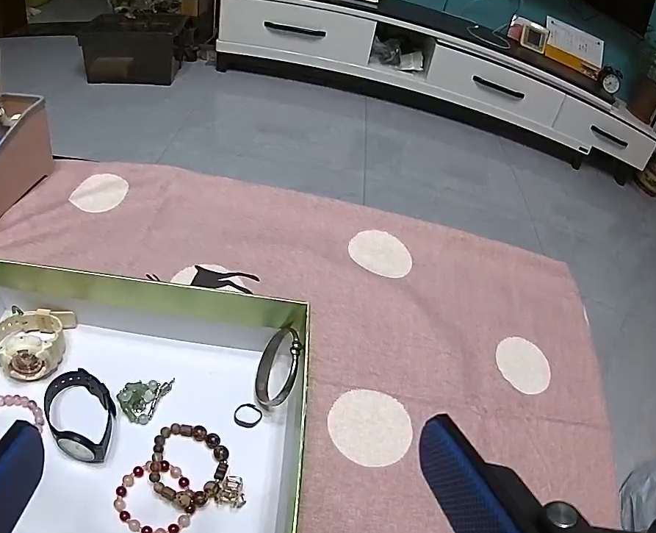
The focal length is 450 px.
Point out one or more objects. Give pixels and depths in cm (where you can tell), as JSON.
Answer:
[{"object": "metal bangle", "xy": [280, 368]}, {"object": "black watch", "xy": [80, 415], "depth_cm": 29.7}, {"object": "green charm", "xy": [142, 398], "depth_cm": 31.6}, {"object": "cream watch", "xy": [29, 342], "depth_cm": 28.4}, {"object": "black ring", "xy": [247, 416]}, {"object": "cloth", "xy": [425, 330], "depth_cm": 43.6}]

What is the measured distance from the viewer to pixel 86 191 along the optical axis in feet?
1.52

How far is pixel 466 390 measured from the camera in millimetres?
398

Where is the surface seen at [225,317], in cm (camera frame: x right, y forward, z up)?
(-7.8, 34.1, -4.0)

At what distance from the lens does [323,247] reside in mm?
482

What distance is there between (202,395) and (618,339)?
134.6 cm

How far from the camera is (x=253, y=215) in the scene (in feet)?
1.62

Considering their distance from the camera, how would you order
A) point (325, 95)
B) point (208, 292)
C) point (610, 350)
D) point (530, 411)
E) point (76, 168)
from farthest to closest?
point (325, 95)
point (610, 350)
point (76, 168)
point (530, 411)
point (208, 292)

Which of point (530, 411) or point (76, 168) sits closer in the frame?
point (530, 411)

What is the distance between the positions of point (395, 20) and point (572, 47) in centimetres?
90.8

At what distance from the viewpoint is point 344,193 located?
1.32m

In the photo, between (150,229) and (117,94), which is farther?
(117,94)

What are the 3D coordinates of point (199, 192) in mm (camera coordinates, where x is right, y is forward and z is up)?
(-144, 497, 85)

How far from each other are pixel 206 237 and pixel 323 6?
54.83 inches

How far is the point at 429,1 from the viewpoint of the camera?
171.6 cm

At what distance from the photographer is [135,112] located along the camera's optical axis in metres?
1.41

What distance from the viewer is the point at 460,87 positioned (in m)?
1.67

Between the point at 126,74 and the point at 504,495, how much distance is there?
1831 mm
